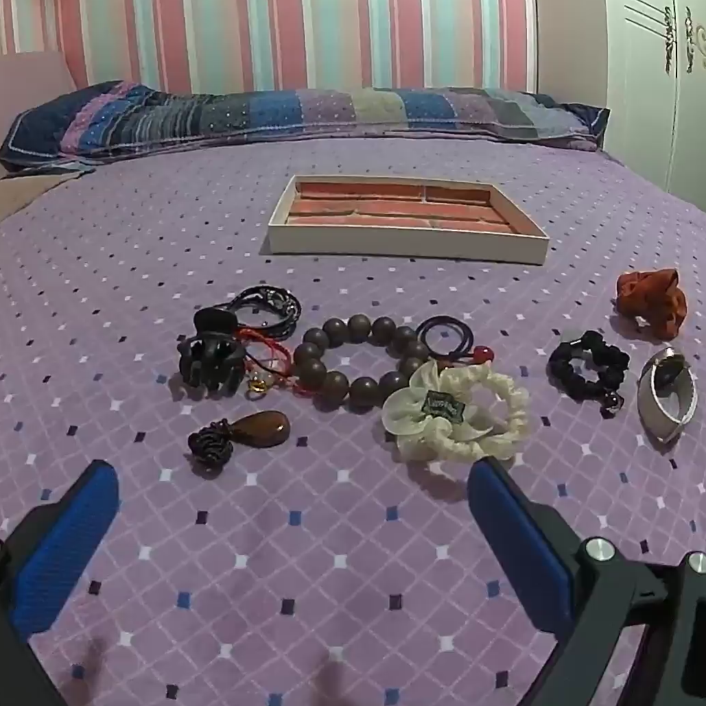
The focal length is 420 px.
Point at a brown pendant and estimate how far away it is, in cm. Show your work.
Location: (264, 429)
Edge pixels: (228, 429), (289, 429)
Span in pixels = 289 - 228 = 61 px
Physical span ≈ 3.9 cm
Depth = focal length × physical span / span in pixels = 420 × 3.9 / 61 = 26.9 cm
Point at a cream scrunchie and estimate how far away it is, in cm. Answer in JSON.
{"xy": [425, 435], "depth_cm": 21.8}
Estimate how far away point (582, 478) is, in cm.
20.2
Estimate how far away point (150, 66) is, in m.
1.61
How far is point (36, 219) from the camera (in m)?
0.74
